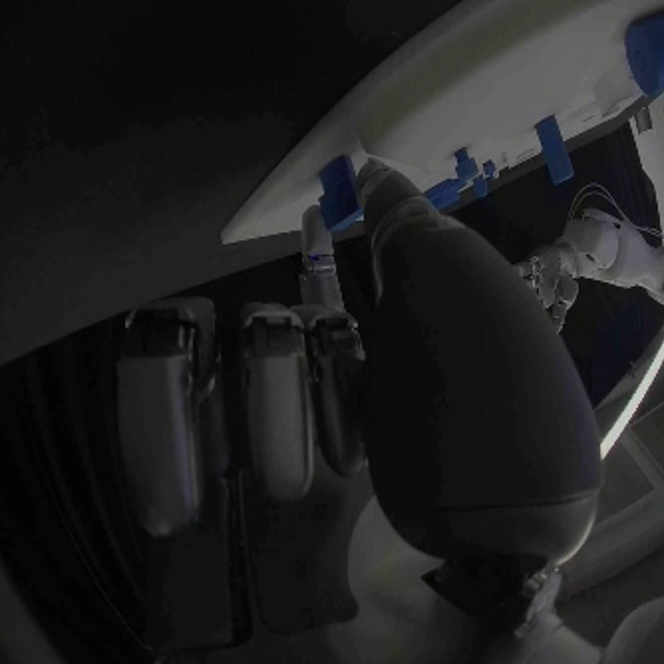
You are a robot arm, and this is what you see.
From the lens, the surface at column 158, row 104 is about 55 millimeters away.
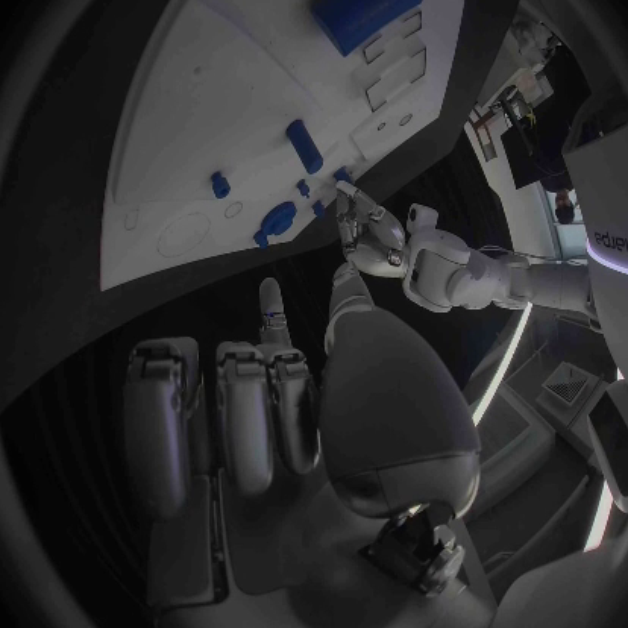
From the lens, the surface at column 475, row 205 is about 1281 millimeters away.
